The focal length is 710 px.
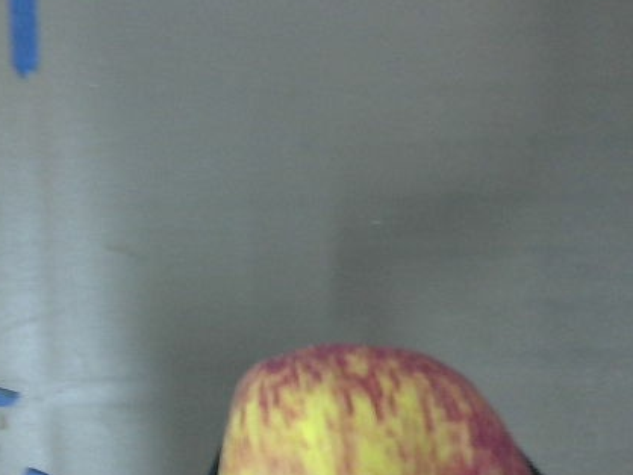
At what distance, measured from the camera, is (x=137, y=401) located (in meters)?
0.277

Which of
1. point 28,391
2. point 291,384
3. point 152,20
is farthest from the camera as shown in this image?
point 28,391

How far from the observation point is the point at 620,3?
0.254 m

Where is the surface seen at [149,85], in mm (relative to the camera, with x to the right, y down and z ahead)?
(-61, -56, 259)

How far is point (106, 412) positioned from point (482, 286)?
15.4 cm

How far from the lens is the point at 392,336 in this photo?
27.2 cm

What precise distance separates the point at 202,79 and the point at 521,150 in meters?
0.120

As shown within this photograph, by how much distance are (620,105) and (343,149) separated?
102mm

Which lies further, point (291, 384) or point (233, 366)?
point (233, 366)

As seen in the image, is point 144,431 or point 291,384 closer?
point 291,384

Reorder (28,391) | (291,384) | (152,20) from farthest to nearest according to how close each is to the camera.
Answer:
(28,391)
(152,20)
(291,384)

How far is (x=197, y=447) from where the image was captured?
279mm

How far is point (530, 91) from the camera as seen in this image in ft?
0.848

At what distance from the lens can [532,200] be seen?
0.867 feet

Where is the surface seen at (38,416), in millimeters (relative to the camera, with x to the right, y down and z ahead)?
(-110, 71, 278)

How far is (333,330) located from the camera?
27.2 centimetres

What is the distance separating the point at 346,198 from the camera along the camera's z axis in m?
0.265

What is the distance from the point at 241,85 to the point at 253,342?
9.8cm

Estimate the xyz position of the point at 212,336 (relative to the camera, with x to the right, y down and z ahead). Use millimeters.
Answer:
(-40, 38, 273)

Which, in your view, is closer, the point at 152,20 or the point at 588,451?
the point at 152,20

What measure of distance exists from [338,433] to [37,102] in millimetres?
196

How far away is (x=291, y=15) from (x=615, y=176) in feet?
0.436

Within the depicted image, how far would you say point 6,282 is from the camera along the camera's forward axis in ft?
0.886
